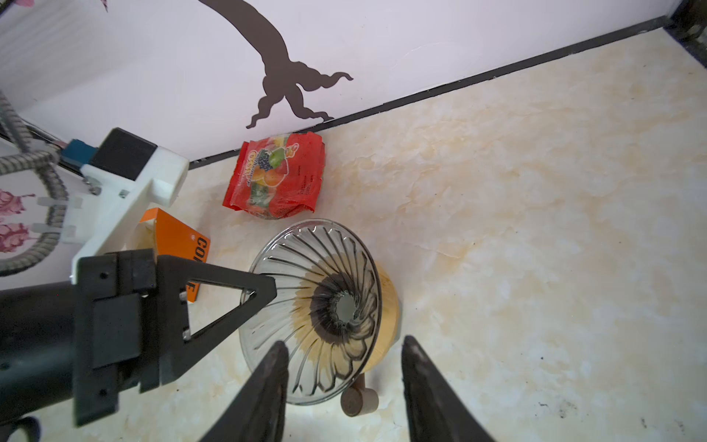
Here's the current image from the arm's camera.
Q1. I'm trying to figure out how much farther back the red snack bag near <278, 175> is than pixel <376, 305>. Any idea, in inches?
A1. 10.5 in.

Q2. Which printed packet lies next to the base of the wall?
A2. The red packet with fruit pictured on it lies next to the base of the wall.

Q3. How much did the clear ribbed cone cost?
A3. The photo doesn't show a price, so I can't tell.

Q4. depth from camera for the orange box near <179, 245>
In inches, please.
A4. 16.0 in.

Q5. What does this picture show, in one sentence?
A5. A robot arm and gripper fingers are seen over a pale marbled surface holding a clear ribbed cone with a wooden ring, a red packet and an orange box, beside a white wall with a dark tree-like decoration.

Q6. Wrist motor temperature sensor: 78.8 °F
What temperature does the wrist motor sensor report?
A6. The wrist motor sensor reports 78.8 °F.

